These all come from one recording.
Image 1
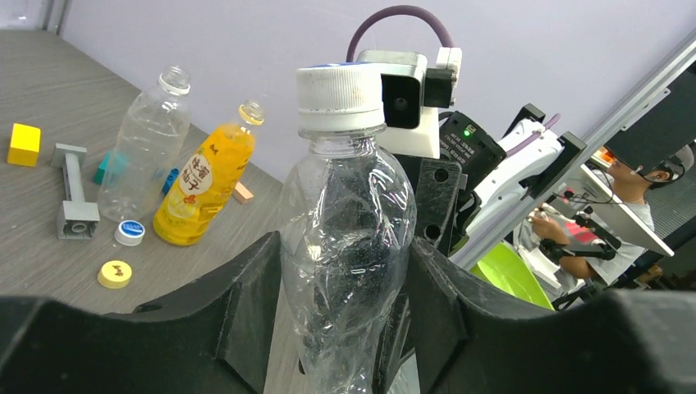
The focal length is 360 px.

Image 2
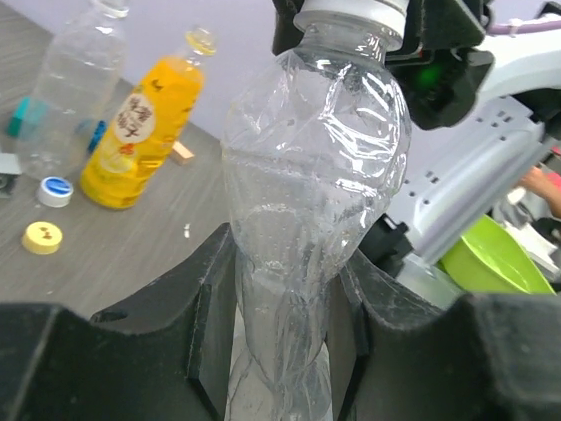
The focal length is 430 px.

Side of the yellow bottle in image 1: left.
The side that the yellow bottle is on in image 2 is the left.
